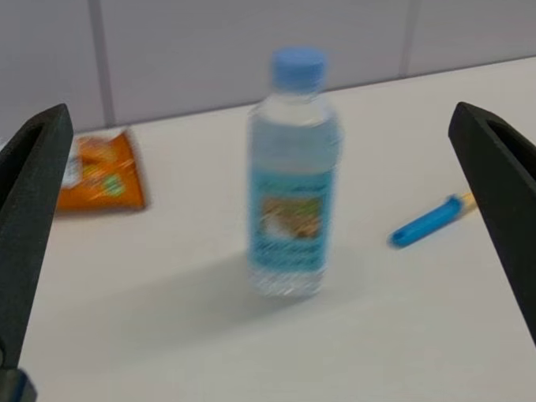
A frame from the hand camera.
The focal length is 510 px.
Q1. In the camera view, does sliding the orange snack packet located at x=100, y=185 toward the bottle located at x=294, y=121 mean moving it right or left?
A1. Right

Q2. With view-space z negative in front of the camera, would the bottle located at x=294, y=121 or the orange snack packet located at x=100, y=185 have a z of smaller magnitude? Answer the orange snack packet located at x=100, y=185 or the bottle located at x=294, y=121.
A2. The bottle

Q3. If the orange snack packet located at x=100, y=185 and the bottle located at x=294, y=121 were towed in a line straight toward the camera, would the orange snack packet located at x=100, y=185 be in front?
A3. No

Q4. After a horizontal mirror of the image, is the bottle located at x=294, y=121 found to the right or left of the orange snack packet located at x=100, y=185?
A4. Left

